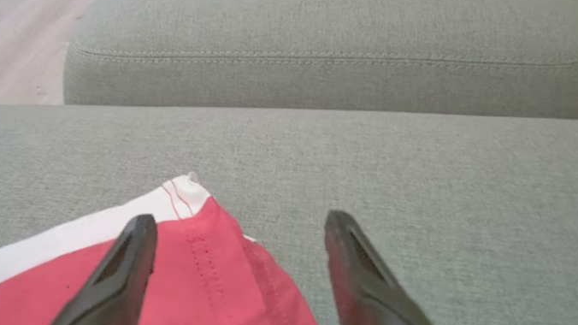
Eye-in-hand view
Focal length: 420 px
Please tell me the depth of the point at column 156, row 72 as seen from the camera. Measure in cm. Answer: About 40.9 centimetres from the camera.
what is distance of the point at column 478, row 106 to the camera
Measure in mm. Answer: Depth: 395 millimetres.
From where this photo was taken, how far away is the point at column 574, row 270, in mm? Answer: 180 millimetres or so.
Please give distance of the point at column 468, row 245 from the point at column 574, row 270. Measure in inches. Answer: Straight line: 1.6 inches.
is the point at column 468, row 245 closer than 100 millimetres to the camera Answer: No.
